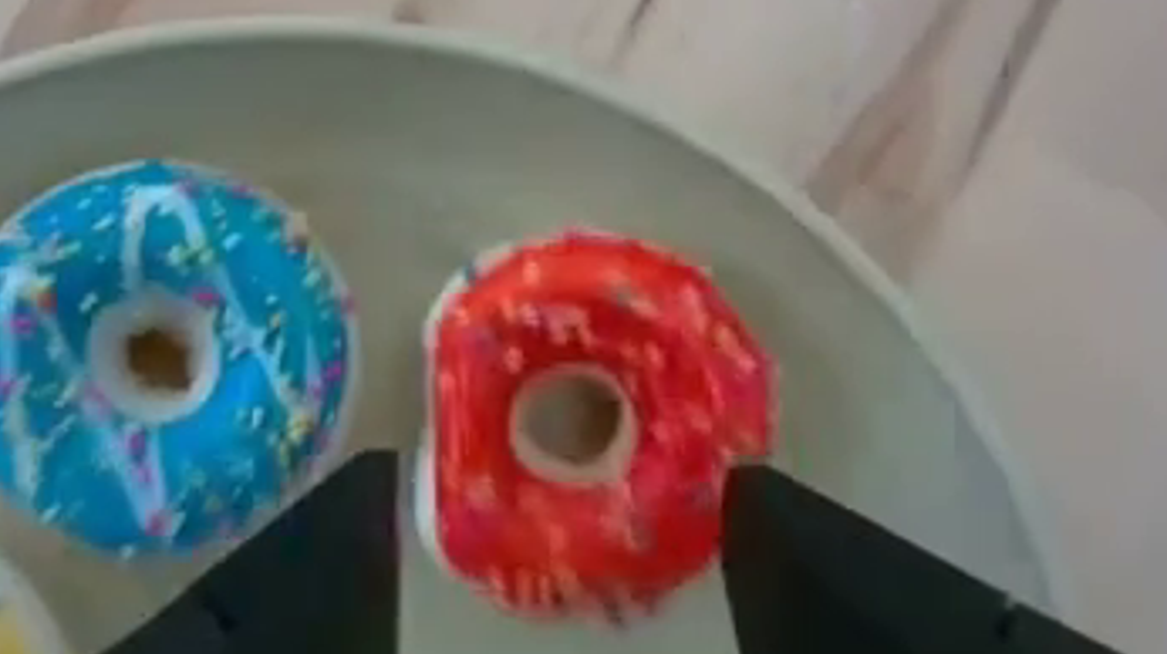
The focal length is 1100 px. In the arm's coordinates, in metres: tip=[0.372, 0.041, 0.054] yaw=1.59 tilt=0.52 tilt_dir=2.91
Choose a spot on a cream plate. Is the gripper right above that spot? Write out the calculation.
Cream plate: pixel (504, 123)
Going straight down, the gripper lands at: (526, 504)
Gap right in the image ~ -0.002 m
Gap up in the image ~ 0.051 m
Image right, in the arm's axes = (cos(yaw), sin(yaw)) = (cos(1.59), sin(1.59)) = (-0.019, 1.000)
Image up, in the arm's axes = (-sin(yaw), cos(yaw)) = (-1.000, -0.019)
Move = gap right * image right + gap up * image up = -0.002 * (-0.019, 1.000) + 0.051 * (-1.000, -0.019) = (-0.051, -0.003) m
Target = tip + move = (0.372, 0.041) + (-0.051, -0.003) = (0.321, 0.038) m
Length of the move = sqrt((-0.051)**2 + (-0.003)**2) = 0.051 m
Lined up (within 0.02 m)? 0.051 >= 0.02, so no
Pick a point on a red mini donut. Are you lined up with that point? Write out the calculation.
Red mini donut: pixel (591, 416)
Going straight down, the gripper lands at: (526, 504)
Gap right in the image ~ 0.009 m
Gap up in the image ~ 0.012 m
Image right, in the arm's axes = (cos(yaw), sin(yaw)) = (cos(1.59), sin(1.59)) = (-0.019, 1.000)
Image up, in the arm's axes = (-sin(yaw), cos(yaw)) = (-1.000, -0.019)
Move = gap right * image right + gap up * image up = 0.009 * (-0.019, 1.000) + 0.012 * (-1.000, -0.019) = (-0.012, 0.009) m
Target = tip + move = (0.372, 0.041) + (-0.012, 0.009) = (0.360, 0.050) m
Length of the move = sqrt((-0.012)**2 + 0.009**2) = 0.015 m
Lined up (within 0.02 m)? 0.015 < 0.02, so yes
